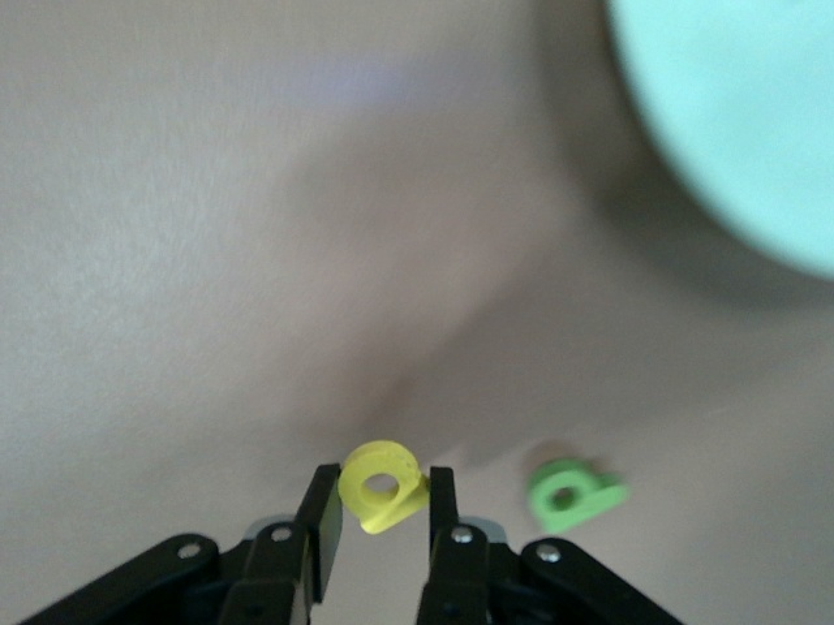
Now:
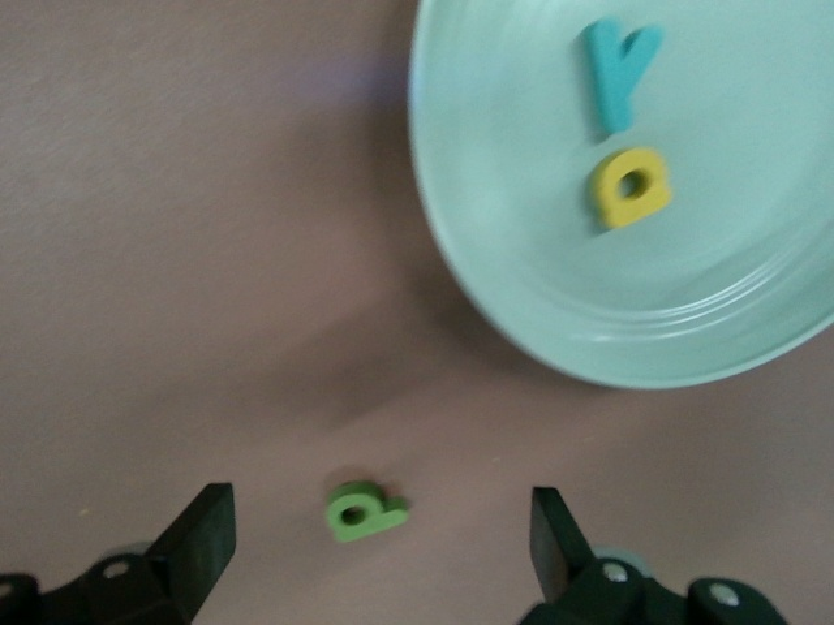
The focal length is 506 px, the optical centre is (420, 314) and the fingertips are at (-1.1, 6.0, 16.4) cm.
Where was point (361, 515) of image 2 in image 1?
[573, 497]
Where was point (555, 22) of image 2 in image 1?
out of view
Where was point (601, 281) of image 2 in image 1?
out of view
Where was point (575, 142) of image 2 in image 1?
out of view
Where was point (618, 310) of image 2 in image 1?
out of view
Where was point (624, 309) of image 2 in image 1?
out of view
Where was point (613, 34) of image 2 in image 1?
out of view
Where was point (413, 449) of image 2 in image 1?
[624, 406]
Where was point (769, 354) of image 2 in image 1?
out of view
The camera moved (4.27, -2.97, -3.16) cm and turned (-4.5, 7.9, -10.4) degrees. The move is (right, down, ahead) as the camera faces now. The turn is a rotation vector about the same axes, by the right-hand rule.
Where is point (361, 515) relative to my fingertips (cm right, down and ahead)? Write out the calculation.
Same point in image 1: (573, 497)
Lens distortion: small
Corrected for the turn = (573, 497) rotated by (4.5, -7.9, 10.4) degrees = (467, 466)
Shift in x = 467 - 361 = 106 px
Pixels from centre = 467 - 420 = 47 px
Depth = (focal length × move right - pixels from centre × move ahead) / shift = (506 × 4.27 - 47 × (-3.16)) / 106 = (2160.62 - (-148.52)) / 106 = 2309.14 / 106 = 21.8 cm
Right of the camera = (x - centre x) × depth / focal length = (361 - 420) × 21.8 / 506 = -2.5 cm
Down from the camera = (y - centre y) × depth / focal length = (515 - 314) × 21.8 / 506 = 8.7 cm
Offset = (right, down, depth) - fingertips = (-2.5, 8.7, 21.8) - (-1.1, 6.0, 16.4) = (-1.4, 2.7, 5.4) cm
Between the fingers? no
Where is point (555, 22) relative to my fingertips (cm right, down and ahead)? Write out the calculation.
Same point in image 1: out of view, so can't triangulate
Depth ≈ 15.8 cm
Right of the camera = (x - centre x) × depth / focal length = (555 - 420) × 15.8 / 506 = 4.2 cm
Down from the camera = (y - centre y) × depth / focal length = (22 - 314) × 15.8 / 506 = -9.1 cm
Offset = (right, down, depth) - fingertips = (4.2, -9.1, 15.8) - (-1.1, 6.0, 16.4) = (5.3, -15.1, -0.6) cm
Between the fingers? no
